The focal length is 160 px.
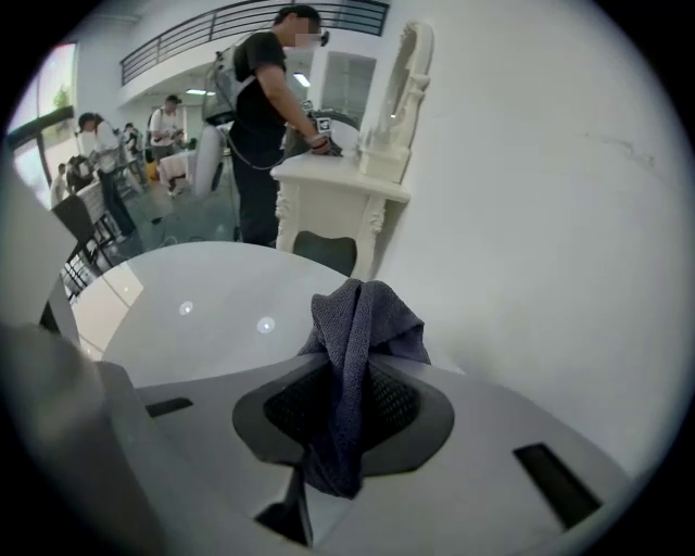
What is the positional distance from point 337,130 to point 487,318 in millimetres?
1629

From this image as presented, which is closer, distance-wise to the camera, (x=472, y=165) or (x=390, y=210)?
(x=472, y=165)

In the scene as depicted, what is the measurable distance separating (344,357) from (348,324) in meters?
0.021

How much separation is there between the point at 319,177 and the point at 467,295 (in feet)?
1.647

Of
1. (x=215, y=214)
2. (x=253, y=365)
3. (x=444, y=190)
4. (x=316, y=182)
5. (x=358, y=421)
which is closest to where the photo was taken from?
(x=358, y=421)

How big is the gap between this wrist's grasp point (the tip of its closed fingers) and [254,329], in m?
0.071

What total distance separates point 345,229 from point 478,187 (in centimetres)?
45.9

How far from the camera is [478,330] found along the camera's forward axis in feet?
0.673

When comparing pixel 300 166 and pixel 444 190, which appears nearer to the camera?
pixel 444 190

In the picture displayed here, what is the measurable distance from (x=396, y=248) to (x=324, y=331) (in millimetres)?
518

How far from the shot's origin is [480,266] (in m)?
0.221

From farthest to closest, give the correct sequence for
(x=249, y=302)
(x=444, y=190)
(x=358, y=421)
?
1. (x=444, y=190)
2. (x=249, y=302)
3. (x=358, y=421)

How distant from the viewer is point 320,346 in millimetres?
101

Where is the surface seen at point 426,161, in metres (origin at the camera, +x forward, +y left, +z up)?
(0.397, -0.232, 0.333)

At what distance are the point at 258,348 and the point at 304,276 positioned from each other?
85 mm

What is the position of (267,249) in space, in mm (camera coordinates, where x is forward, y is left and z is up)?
(192, 99, 32)

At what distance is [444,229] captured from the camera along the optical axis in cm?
31.9

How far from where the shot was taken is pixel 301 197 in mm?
515

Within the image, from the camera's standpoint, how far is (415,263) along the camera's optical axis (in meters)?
0.428

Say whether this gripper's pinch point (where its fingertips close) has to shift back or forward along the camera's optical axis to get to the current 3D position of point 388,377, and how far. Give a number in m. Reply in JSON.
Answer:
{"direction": "back", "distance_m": 0.034}

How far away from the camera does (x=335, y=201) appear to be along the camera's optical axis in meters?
0.534

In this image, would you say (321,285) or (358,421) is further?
(321,285)

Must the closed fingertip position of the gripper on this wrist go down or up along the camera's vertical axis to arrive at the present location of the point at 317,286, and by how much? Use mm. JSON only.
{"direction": "up", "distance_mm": 41}

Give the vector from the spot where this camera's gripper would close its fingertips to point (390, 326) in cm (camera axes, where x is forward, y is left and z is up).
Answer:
(0.7, -3.8, 1.6)

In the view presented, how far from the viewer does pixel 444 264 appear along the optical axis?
1.020 feet

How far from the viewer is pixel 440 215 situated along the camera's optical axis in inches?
13.25

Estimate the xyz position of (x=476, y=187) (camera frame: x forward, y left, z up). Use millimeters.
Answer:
(229, -232, 158)
